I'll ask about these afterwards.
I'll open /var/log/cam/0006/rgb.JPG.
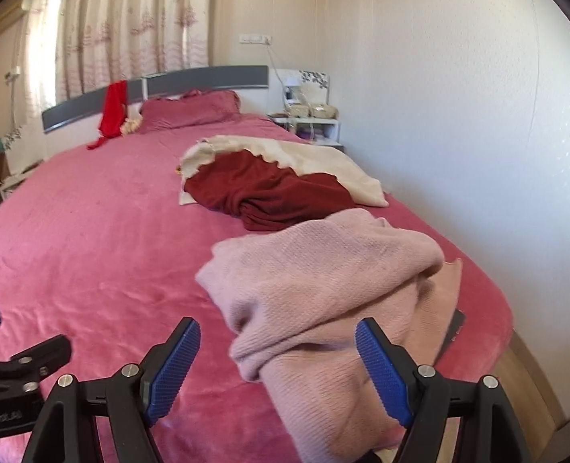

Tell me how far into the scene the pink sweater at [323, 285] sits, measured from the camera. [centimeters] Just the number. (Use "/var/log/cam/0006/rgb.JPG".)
22.5
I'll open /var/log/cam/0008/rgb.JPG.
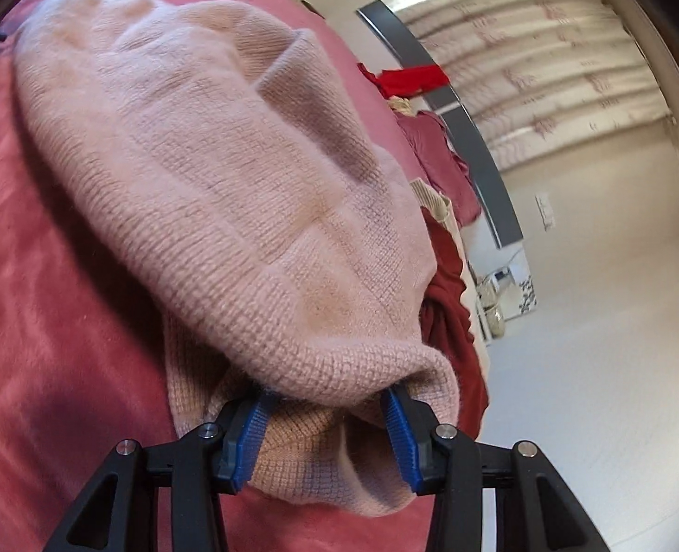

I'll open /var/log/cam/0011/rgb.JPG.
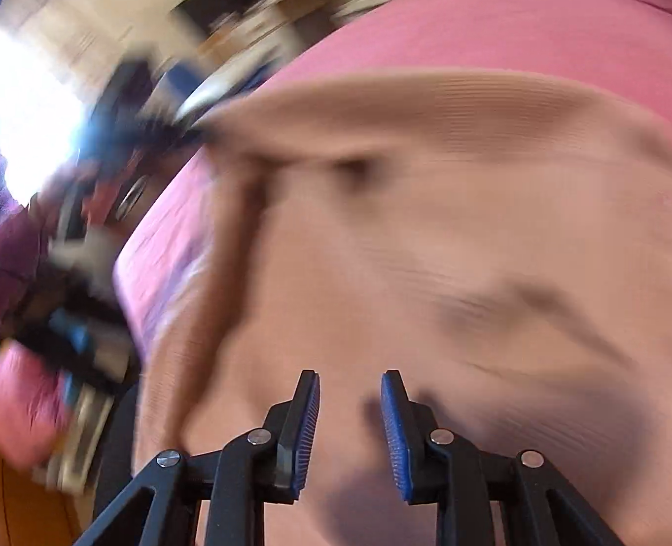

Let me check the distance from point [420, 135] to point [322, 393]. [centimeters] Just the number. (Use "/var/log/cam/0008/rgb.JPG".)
167.3
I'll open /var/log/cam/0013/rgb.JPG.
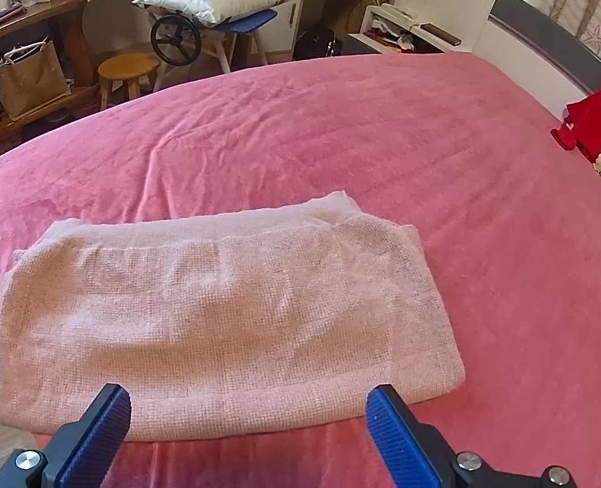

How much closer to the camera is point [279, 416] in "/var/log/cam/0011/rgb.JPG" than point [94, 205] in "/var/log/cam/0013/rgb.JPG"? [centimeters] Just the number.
34.8
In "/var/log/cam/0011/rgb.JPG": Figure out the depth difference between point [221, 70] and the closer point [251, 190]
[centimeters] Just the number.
76.2
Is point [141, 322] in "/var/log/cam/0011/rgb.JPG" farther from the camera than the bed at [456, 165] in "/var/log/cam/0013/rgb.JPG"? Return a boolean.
false
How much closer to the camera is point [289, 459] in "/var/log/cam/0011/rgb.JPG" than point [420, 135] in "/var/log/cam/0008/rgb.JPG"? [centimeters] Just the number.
138.0
